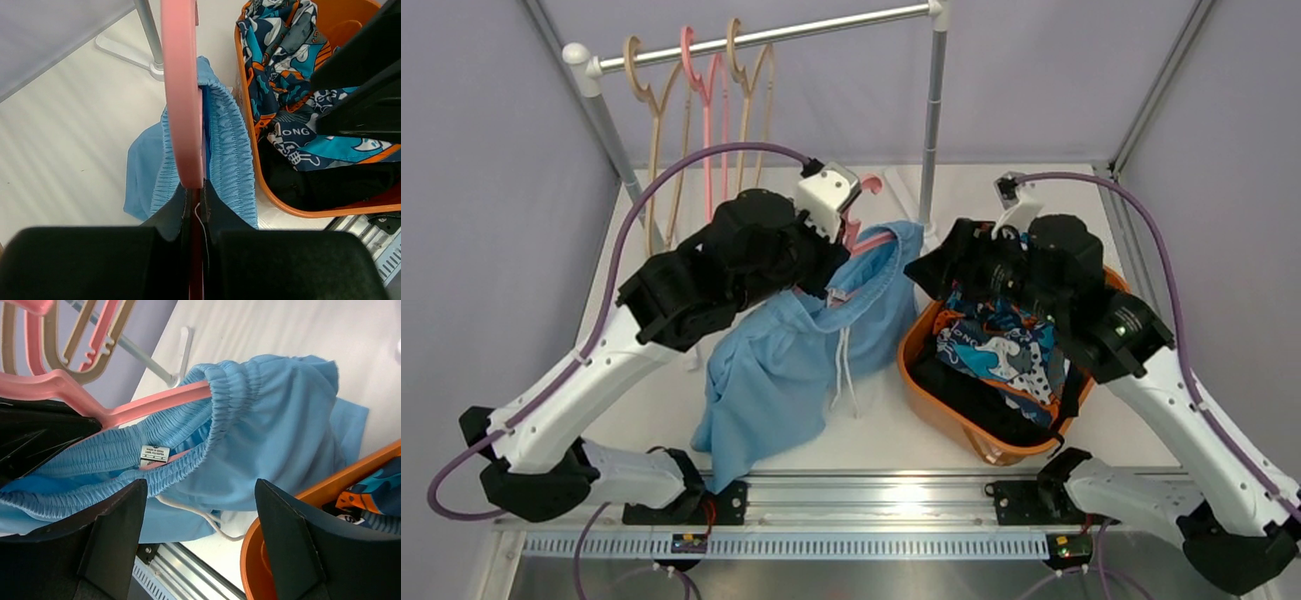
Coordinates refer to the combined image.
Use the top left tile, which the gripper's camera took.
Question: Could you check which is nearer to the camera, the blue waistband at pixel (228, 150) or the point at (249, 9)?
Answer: The blue waistband at pixel (228, 150) is nearer.

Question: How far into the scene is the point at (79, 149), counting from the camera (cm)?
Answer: Estimated at 54.1 cm.

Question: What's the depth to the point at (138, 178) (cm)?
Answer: I'd estimate 51.8 cm.

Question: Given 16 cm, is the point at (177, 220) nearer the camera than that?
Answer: Yes.

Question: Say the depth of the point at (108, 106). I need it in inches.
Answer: 22.4 in, roughly.

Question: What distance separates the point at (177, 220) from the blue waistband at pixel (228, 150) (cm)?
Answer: Roughly 13.3 cm.

